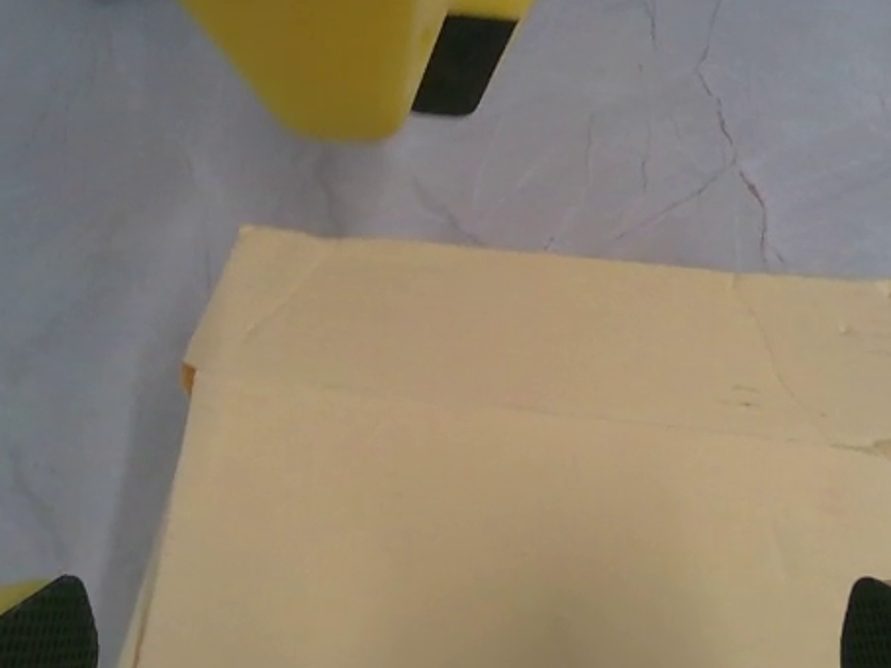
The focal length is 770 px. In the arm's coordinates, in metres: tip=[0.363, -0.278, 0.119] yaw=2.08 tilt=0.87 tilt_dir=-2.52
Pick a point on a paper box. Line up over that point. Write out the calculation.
Paper box: pixel (523, 527)
Where the gripper would land: (502, 636)
Gap right in the picture ~ 0.004 m
Gap up in the picture ~ 0.018 m
Picture right, in the arm's axes = (cos(yaw), sin(yaw)) = (cos(2.08), sin(2.08)) = (-0.487, 0.873)
Picture up, in the arm's axes = (-sin(yaw), cos(yaw)) = (-0.873, -0.487)
Move = gap right * picture right + gap up * picture up = 0.004 * (-0.487, 0.873) + 0.018 * (-0.873, -0.487) = (-0.018, -0.005) m
Target = tip + move = (0.363, -0.278) + (-0.018, -0.005) = (0.345, -0.283) m
Distance to move = sqrt((-0.018)**2 + (-0.005)**2) = 0.019 m
Lined up before moving (within 0.02 m)? 0.019 < 0.02, so yes
